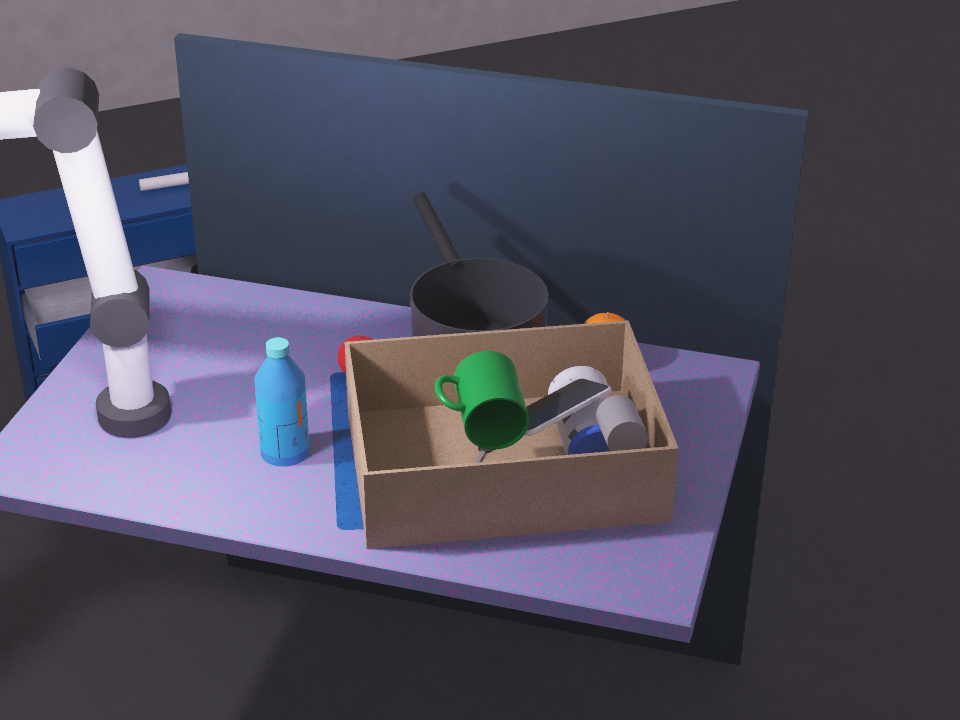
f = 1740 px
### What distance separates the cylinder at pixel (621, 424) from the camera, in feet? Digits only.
7.3

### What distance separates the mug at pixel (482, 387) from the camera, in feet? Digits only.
7.3

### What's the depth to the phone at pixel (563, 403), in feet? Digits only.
7.6

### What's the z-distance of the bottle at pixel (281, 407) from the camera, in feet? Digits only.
7.6

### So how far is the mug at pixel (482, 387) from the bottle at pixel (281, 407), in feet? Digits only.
0.9

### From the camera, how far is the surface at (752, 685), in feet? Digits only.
10.4

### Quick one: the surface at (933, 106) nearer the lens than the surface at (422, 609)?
No.

